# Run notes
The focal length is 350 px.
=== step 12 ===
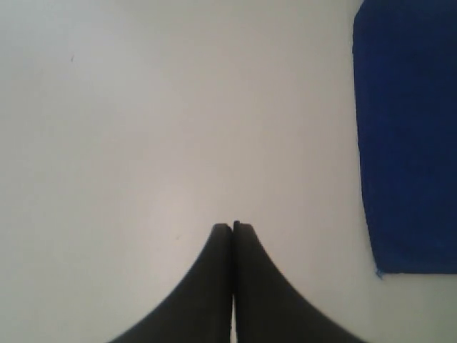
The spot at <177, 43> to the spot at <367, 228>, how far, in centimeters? 29.3
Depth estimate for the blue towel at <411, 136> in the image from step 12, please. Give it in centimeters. 32.9
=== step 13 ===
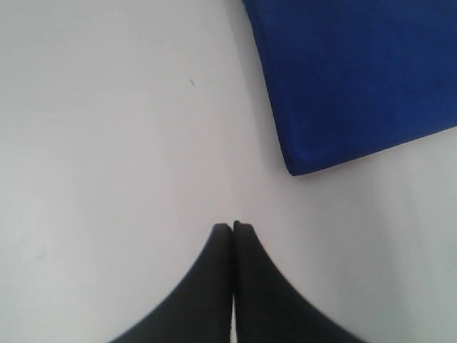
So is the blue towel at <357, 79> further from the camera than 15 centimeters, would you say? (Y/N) Y
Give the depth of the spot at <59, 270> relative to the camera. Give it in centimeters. 25.5
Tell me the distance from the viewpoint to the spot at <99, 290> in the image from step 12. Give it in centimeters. 34.1
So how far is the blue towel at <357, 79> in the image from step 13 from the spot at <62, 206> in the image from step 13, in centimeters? 25.3
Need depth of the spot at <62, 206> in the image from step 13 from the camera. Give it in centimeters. 25.8
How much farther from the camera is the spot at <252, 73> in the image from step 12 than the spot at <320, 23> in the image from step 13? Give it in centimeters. 10.2
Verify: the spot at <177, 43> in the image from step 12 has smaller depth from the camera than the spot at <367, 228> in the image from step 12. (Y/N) N
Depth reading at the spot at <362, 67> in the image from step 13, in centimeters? 29.7
